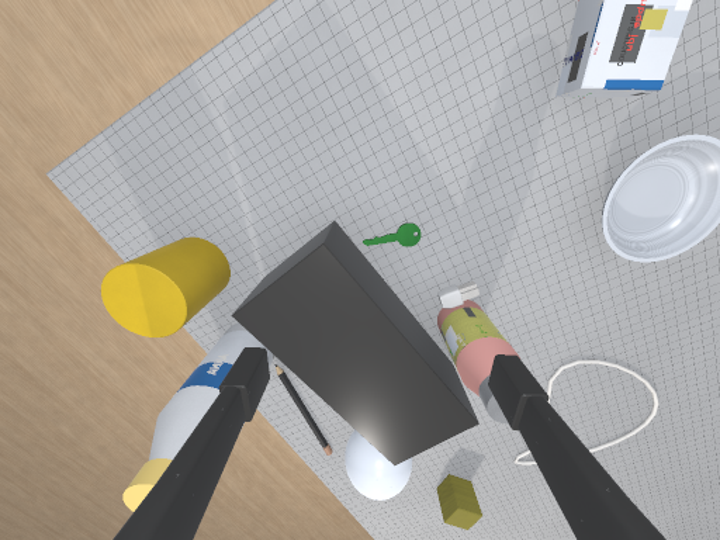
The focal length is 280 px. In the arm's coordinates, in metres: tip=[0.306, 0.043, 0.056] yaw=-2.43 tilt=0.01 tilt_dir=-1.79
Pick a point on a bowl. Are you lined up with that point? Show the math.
Bowl: at (664, 200)
Going straight down, the gripper lands at: (374, 307)
Error right in the picture ≈ 0.221 m
Error up in the picture ≈ 0.063 m
Picture right, in the arm's axes = (cos(yaw), sin(yaw)) = (cos(-2.43), sin(-2.43)) = (-0.757, -0.653)
Picture up, in the arm's axes = (-sin(yaw), cos(yaw)) = (0.653, -0.757)
Move = error right × picture right + error up × picture up = 0.221 × (-0.757, -0.653) + 0.063 × (0.653, -0.757) = (-0.126, -0.192) m
Goal = tip + move = (0.306, 0.043) + (-0.126, -0.192) = (0.180, -0.149) m
Distance to move = √((-0.126)² + (-0.192)²) = 0.230 m
Lined up (within 0.02 m)? 0.230 ≥ 0.02, so no
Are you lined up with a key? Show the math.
Key: at (400, 236)
Going straight down, the gripper lands at: (374, 307)
Error right in the picture ≈ 0.022 m
Error up in the picture ≈ 0.030 m
Picture right, in the arm's axes = (cos(yaw), sin(yaw)) = (cos(-2.43), sin(-2.43)) = (-0.757, -0.653)
Picture up, in the arm's axes = (-sin(yaw), cos(yaw)) = (0.653, -0.757)
Move = error right × picture right + error up × picture up = 0.022 × (-0.757, -0.653) + 0.030 × (0.653, -0.757) = (0.003, -0.037) m
Goal = tip + move = (0.306, 0.043) + (0.003, -0.037) = (0.309, 0.006) m
Distance to move = √(0.003² + (-0.037)²) = 0.037 m
Lined up (within 0.02 m)? 0.037 ≥ 0.02, so no
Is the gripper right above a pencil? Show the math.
Pencil: at (304, 409)
Going straight down, the gripper lands at: (374, 307)
Error right in the picture ≈ -0.066 m
Error up in the picture ≈ -0.159 m
Picture right, in the arm's axes = (cos(yaw), sin(yaw)) = (cos(-2.43), sin(-2.43)) = (-0.757, -0.653)
Picture up, in the arm's axes = (-sin(yaw), cos(yaw)) = (0.653, -0.757)
Move = error right × picture right + error up × picture up = -0.066 × (-0.757, -0.653) + (-0.159) × (0.653, -0.757) = (-0.054, 0.163) m
Goal = tip + move = (0.306, 0.043) + (-0.054, 0.163) = (0.252, 0.206) m
Distance to move = √((-0.054)² + 0.163²) = 0.172 m
Lined up (within 0.02 m)? 0.172 ≥ 0.02, so no
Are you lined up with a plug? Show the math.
Plug: at (457, 294)
Going straight down, the gripper lands at: (374, 307)
Error right in the picture ≈ 0.072 m
Error up in the picture ≈ -0.016 m, ignoring height (the point only appears above the landing spot because of the viewpoint)
Picture right, in the arm's axes = (cos(yaw), sin(yaw)) = (cos(-2.43), sin(-2.43)) = (-0.757, -0.653)
Picture up, in the arm's axes = (-sin(yaw), cos(yaw)) = (0.653, -0.757)
Move = error right × picture right + error up × picture up = 0.072 × (-0.757, -0.653) + (-0.016) × (0.653, -0.757) = (-0.065, -0.035) m
Goal = tip + move = (0.306, 0.043) + (-0.065, -0.035) = (0.241, 0.008) m
Distance to move = √((-0.065)² + (-0.035)²) = 0.074 m
Lined up (within 0.02 m)? 0.074 ≥ 0.02, so no
